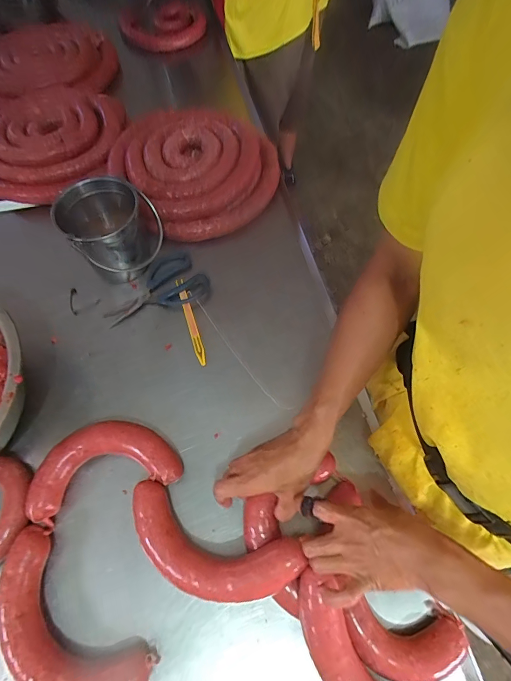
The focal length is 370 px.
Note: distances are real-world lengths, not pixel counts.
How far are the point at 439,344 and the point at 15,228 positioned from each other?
0.77m

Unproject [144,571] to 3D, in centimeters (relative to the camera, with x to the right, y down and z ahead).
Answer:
(-14.6, 30.5, 49.1)

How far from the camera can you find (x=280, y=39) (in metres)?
1.04

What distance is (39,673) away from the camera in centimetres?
40.3

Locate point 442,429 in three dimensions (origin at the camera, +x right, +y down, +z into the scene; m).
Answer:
(0.175, 0.083, 0.348)

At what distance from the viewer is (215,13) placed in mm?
1152

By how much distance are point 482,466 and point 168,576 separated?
14.78 inches

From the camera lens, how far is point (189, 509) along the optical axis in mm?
517

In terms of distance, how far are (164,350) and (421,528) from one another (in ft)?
1.43

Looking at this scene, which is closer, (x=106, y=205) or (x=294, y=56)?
(x=106, y=205)

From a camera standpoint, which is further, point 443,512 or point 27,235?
point 27,235

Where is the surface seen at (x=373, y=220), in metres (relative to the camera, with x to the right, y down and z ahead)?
(0.580, -0.591, 1.838)

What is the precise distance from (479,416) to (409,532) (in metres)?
0.15

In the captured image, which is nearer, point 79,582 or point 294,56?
point 79,582

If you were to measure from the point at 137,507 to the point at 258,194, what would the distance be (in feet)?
1.96

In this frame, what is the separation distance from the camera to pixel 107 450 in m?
0.52

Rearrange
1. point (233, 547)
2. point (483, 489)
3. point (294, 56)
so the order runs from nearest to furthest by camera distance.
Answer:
1. point (483, 489)
2. point (233, 547)
3. point (294, 56)

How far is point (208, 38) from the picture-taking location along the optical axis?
113.1 centimetres

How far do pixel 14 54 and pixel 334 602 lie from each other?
1.10 m

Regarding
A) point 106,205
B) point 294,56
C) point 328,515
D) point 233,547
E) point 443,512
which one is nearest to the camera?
point 328,515

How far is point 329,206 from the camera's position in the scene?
1869 millimetres

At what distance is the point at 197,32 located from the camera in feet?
3.47

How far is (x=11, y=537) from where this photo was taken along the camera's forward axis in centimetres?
48.2
